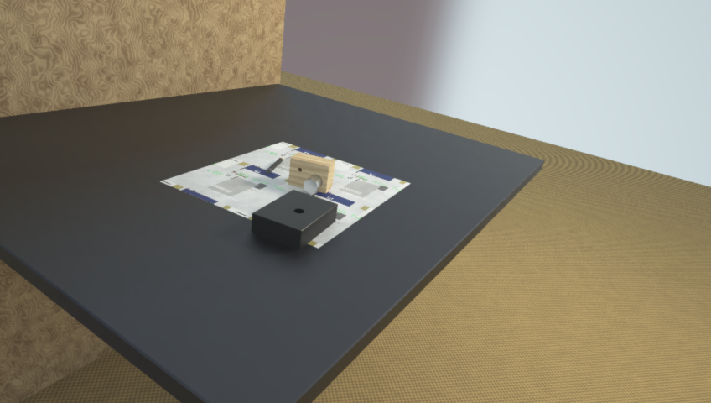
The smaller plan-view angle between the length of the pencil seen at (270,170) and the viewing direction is 7°.
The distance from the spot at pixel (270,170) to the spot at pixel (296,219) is 11 inches.
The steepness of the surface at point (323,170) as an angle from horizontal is 89°.
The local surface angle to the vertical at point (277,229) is 0°.
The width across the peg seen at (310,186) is 1 inch.
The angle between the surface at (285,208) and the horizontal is 0°.
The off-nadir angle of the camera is 66°.
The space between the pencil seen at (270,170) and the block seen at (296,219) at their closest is 6 inches.
